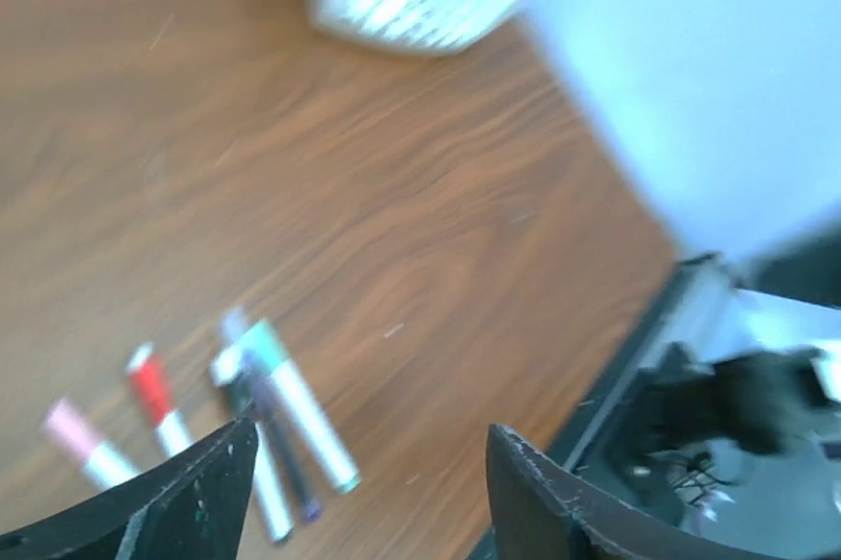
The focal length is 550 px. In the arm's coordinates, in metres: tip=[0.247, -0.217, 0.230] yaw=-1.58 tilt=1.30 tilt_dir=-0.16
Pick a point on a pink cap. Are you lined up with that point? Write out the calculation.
Pink cap: at (65, 423)
Going straight down, the gripper lands at: (204, 515)
Offset right in the image ≈ -0.080 m
Offset up in the image ≈ 0.042 m
Image right, in the arm's axes = (cos(yaw), sin(yaw)) = (cos(-1.58), sin(-1.58)) = (-0.009, -1.000)
Image up, in the arm's axes = (-sin(yaw), cos(yaw)) = (1.000, -0.009)
Move = offset right · image right + offset up · image up = -0.080 · (-0.009, -1.000) + 0.042 · (1.000, -0.009) = (0.043, 0.080) m
Target = tip + move = (0.247, -0.217) + (0.043, 0.080) = (0.290, -0.137) m
Length of the move = √(0.043² + 0.080²) = 0.091 m
Lined up (within 0.02 m)? 0.091 ≥ 0.02, so no
